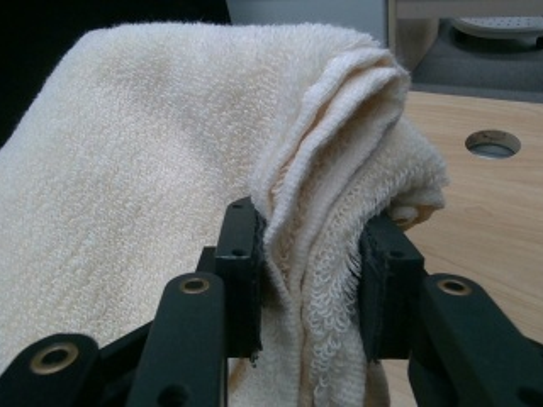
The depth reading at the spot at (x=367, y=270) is 8.0 cm.
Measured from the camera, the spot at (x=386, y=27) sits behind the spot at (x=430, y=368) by 127.8 cm.
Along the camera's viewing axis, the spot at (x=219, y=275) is 7.4 cm out.
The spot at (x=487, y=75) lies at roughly 146.4 cm from the camera.
